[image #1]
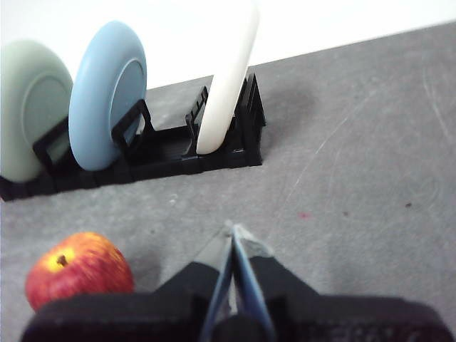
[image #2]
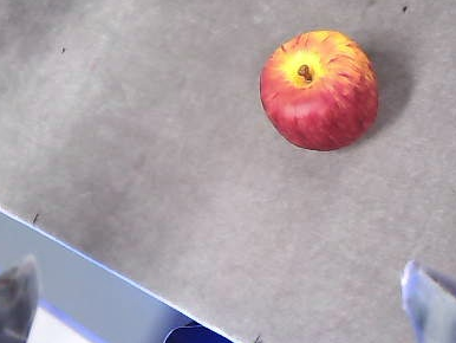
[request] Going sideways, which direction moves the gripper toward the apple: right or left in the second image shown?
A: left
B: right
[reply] B: right
